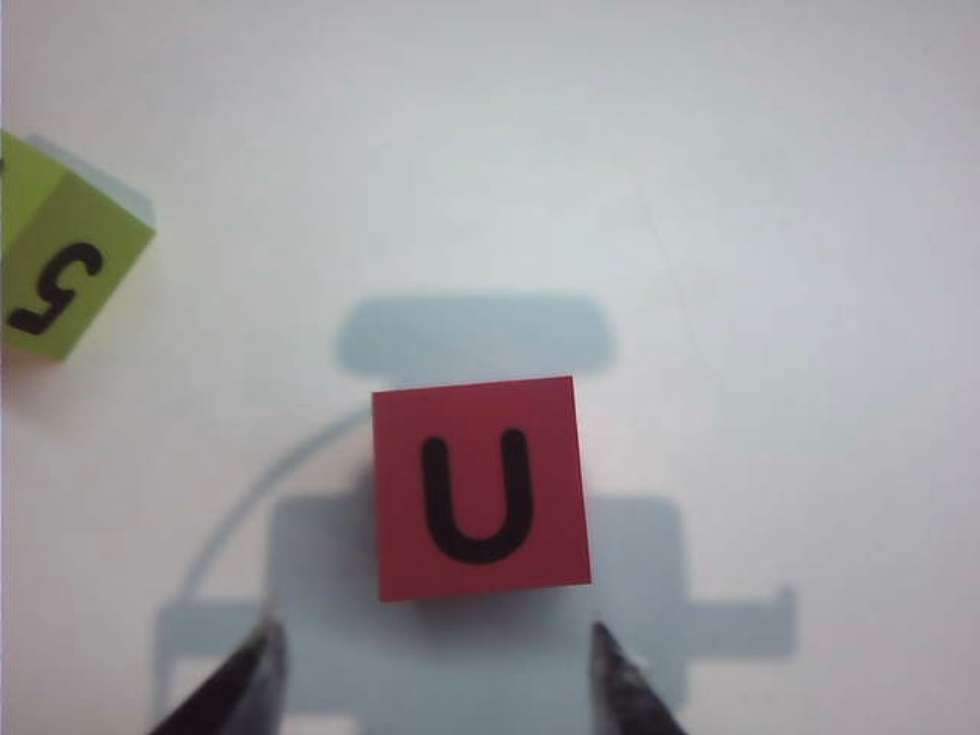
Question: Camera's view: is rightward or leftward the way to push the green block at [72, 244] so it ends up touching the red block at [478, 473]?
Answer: rightward

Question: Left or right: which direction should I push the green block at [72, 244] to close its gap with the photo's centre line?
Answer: right

